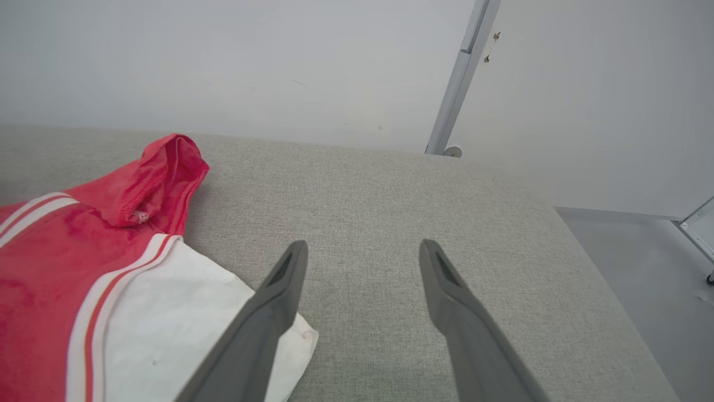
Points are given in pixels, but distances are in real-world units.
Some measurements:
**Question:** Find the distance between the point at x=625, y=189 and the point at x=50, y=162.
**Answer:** 113.8 centimeters

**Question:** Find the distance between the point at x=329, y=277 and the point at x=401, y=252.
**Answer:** 7.0 centimeters

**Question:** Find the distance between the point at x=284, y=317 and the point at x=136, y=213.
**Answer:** 18.2 centimeters

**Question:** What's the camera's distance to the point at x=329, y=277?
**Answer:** 22.2 centimeters

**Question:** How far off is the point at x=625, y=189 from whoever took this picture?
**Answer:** 71.0 centimeters

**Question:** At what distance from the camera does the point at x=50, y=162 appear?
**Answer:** 28.9 centimeters

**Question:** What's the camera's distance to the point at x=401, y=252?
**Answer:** 25.0 centimeters

